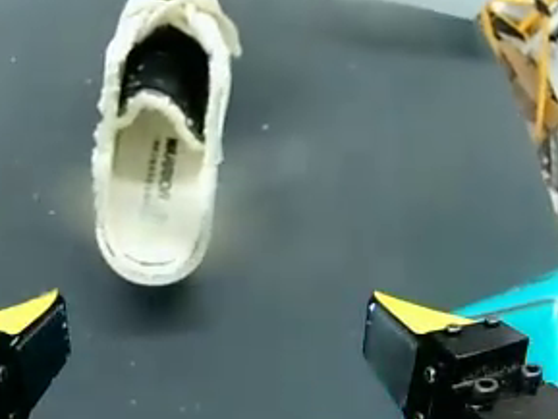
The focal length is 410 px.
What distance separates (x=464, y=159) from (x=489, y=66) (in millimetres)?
196

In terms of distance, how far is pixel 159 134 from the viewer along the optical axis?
0.880 ft

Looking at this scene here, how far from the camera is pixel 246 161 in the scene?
32.8cm

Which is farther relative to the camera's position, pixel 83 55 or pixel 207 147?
pixel 83 55

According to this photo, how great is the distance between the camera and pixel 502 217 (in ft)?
1.36

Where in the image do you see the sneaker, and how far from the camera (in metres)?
(157, 136), 0.268 metres

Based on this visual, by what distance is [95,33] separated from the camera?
0.32m

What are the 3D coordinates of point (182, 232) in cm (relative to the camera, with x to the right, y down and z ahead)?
(-6.3, 1.6, 26.1)

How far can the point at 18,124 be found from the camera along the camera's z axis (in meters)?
0.27

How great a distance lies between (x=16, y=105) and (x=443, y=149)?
41.5 centimetres

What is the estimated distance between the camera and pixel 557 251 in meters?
0.43

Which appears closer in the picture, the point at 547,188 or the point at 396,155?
the point at 396,155

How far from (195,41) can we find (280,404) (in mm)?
272

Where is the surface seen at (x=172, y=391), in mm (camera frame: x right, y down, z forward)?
(-68, 125, 252)

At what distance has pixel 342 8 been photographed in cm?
43.8

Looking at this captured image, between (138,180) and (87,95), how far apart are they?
100 mm

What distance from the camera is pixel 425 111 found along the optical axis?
1.389 ft

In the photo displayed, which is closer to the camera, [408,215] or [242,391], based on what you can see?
[242,391]
